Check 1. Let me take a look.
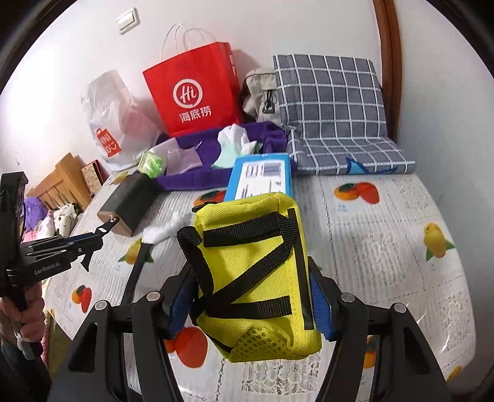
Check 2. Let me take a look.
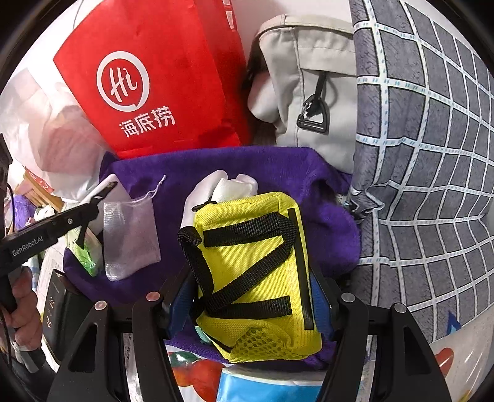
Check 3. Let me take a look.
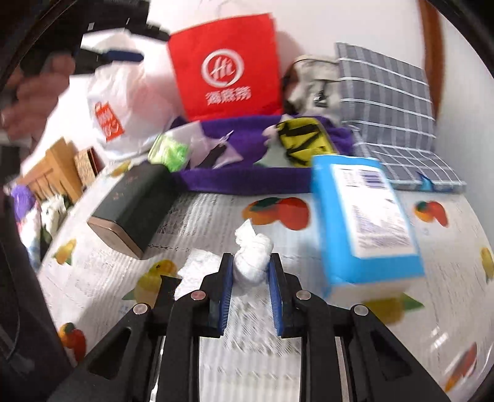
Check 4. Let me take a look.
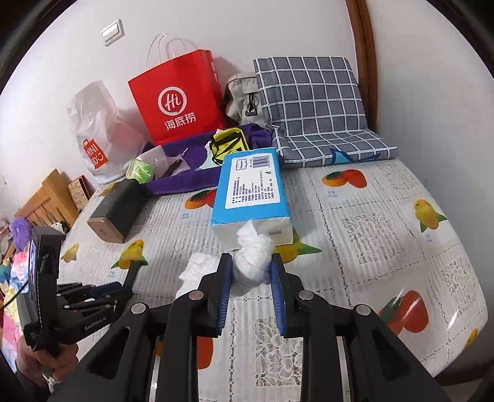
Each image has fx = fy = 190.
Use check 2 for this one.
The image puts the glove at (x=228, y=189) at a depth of 5.9 inches.
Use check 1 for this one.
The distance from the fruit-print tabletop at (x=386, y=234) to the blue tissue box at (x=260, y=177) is 8.0 inches.
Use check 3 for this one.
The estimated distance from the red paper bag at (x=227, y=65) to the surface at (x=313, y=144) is 9.7 inches.
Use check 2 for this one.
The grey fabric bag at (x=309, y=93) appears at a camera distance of 6.1 inches.
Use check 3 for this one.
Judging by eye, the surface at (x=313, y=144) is 10.1 inches from the camera.
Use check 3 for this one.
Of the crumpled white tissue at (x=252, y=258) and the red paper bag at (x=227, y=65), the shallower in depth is the crumpled white tissue.
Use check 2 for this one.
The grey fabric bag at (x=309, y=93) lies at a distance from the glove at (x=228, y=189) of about 4.9 inches.
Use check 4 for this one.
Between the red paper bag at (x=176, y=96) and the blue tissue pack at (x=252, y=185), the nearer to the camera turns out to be the blue tissue pack.
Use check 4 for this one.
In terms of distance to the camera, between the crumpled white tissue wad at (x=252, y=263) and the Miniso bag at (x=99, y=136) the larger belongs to the Miniso bag.
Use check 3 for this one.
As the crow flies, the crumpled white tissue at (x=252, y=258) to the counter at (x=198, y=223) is 5.7 inches.
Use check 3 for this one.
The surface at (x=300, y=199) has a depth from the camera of 9.7 inches.
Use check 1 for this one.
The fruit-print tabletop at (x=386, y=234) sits 8.7 inches from the camera.
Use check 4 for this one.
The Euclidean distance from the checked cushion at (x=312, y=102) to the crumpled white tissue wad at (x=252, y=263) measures 16.8 inches.
